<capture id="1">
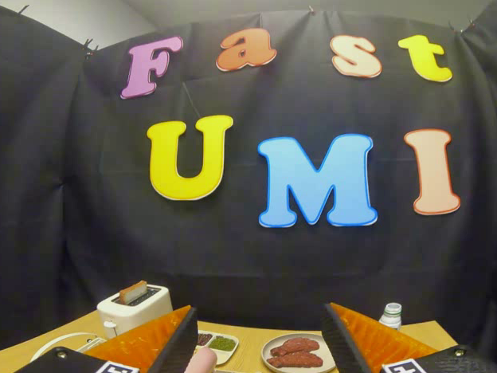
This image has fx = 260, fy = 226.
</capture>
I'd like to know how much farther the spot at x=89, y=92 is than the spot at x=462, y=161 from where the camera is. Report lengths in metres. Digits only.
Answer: 0.306
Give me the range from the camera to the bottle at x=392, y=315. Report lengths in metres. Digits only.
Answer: 0.404
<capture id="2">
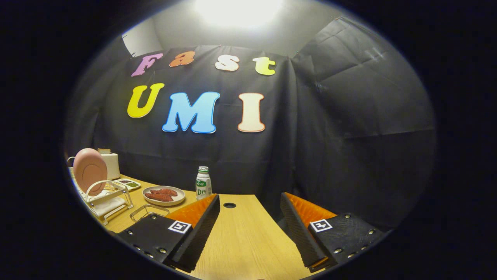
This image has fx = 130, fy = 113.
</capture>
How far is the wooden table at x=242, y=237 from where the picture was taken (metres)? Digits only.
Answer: 0.238
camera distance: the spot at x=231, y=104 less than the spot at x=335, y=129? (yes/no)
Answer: no
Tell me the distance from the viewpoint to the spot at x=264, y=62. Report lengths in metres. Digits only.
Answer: 0.826
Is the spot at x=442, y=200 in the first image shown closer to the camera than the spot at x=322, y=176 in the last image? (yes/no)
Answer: no
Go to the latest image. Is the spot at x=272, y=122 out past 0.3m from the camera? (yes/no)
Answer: yes
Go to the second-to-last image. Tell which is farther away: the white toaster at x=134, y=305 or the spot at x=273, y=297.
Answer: spot at x=273, y=297
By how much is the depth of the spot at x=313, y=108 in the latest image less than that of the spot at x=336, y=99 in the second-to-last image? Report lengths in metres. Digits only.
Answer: 0.105
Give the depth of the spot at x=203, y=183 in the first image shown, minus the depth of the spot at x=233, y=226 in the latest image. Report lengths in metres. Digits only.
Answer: 0.496
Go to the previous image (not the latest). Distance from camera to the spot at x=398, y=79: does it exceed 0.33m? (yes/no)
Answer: yes
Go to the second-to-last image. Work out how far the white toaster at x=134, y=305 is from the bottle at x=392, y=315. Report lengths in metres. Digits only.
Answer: 0.566
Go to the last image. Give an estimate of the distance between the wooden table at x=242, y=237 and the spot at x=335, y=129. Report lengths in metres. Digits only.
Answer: 0.596
